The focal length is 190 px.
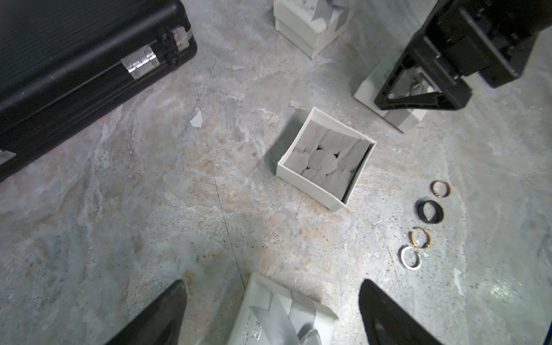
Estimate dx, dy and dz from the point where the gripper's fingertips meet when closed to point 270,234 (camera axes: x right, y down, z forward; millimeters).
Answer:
(-2, 5, 101)

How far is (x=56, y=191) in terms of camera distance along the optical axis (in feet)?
0.671

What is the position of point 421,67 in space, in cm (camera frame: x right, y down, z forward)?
(12.1, -8.2, 15.6)

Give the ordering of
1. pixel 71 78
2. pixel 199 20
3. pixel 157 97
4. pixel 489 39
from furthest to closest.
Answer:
pixel 199 20, pixel 157 97, pixel 71 78, pixel 489 39

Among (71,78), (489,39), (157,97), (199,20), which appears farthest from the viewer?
(199,20)

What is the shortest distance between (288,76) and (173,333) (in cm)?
25.6

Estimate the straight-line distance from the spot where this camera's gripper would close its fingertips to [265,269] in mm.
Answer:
99

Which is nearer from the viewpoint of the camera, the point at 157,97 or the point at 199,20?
the point at 157,97

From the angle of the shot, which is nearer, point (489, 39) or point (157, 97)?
point (489, 39)

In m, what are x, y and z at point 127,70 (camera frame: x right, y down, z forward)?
(-0.153, -0.104, 0.204)

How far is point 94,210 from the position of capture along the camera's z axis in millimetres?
200

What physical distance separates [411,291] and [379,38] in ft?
0.977

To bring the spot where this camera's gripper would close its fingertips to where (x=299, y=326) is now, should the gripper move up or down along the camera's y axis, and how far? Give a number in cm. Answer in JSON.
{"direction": "down", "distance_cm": 5.3}

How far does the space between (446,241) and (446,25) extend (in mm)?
183

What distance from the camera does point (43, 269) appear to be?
18.5 cm

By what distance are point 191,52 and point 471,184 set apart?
0.358 meters

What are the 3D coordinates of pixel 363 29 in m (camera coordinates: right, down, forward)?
(0.129, -0.194, 0.274)

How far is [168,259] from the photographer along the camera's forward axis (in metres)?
0.188

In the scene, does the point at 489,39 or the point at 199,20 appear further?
the point at 199,20

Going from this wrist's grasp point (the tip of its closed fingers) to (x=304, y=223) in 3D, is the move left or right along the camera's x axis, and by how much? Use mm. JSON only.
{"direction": "right", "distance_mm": 33}

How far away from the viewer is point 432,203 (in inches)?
8.05

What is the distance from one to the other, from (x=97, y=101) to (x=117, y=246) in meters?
0.145

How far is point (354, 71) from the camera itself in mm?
255

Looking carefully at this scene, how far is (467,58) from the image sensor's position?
13.8 centimetres

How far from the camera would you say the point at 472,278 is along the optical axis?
19.0 cm

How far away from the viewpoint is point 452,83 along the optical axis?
148 mm

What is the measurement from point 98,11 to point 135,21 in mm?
39
